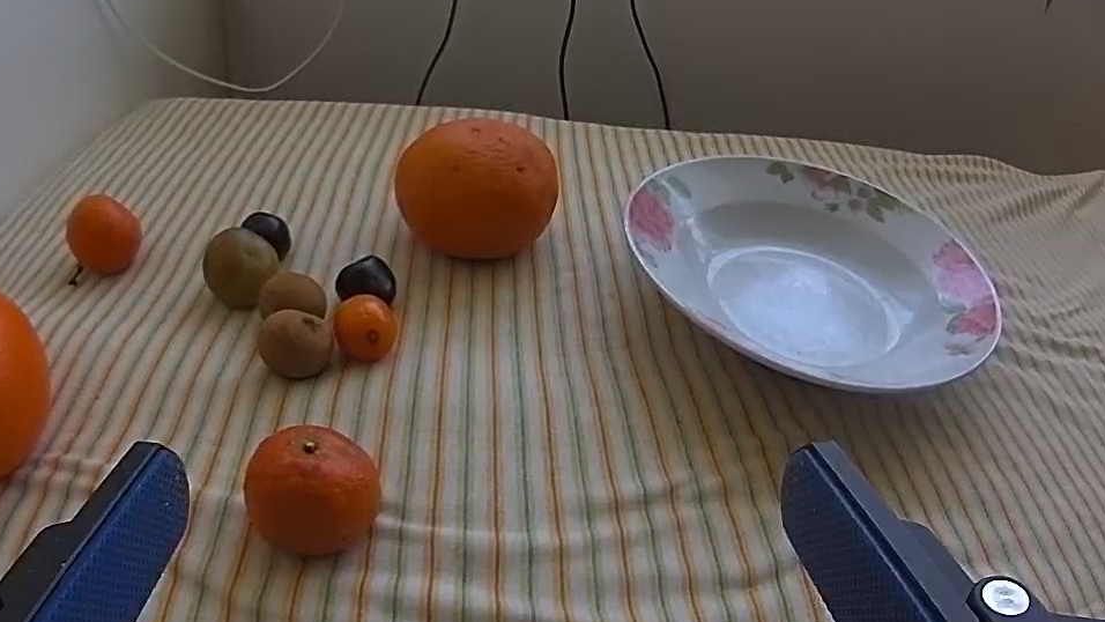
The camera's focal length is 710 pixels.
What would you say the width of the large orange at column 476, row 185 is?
7.4 centimetres.

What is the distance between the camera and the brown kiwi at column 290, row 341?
25.0 centimetres.

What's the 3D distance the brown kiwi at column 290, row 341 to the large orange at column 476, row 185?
10.7 centimetres.

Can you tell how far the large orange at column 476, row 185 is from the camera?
30.7 centimetres.

